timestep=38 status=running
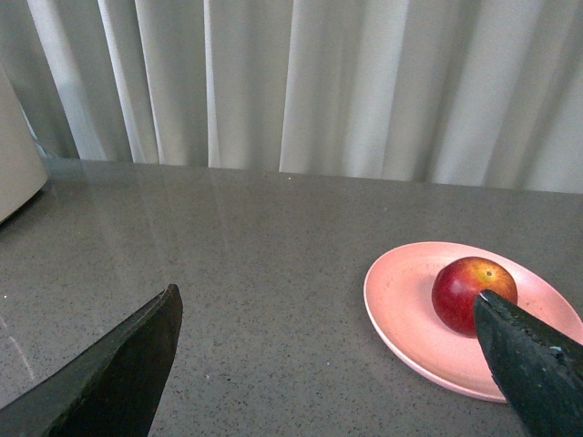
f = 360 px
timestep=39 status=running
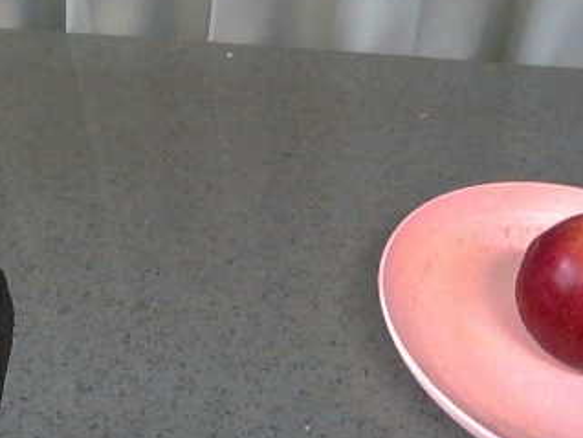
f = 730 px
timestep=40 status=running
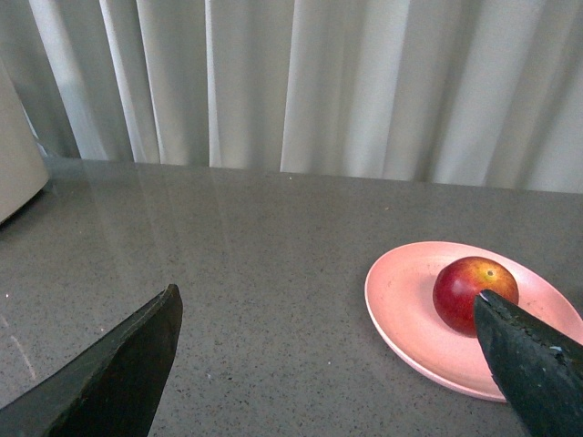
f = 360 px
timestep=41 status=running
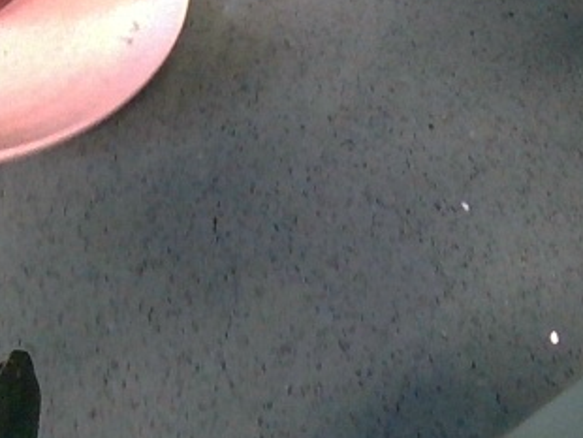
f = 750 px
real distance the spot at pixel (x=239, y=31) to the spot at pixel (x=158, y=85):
5.7 centimeters
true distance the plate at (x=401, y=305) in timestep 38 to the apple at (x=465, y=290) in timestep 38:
8.3 centimeters
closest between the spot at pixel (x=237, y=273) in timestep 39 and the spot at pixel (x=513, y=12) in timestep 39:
the spot at pixel (x=237, y=273) in timestep 39
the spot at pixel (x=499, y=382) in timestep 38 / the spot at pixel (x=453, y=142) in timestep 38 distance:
66.2 centimeters
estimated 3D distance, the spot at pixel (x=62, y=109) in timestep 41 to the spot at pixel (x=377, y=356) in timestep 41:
16.7 centimeters
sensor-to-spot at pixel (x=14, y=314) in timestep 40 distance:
41.6 centimeters
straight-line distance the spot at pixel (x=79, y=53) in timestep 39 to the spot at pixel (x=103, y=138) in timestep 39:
17.7 centimeters
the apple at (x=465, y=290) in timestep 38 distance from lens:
35.5 centimeters
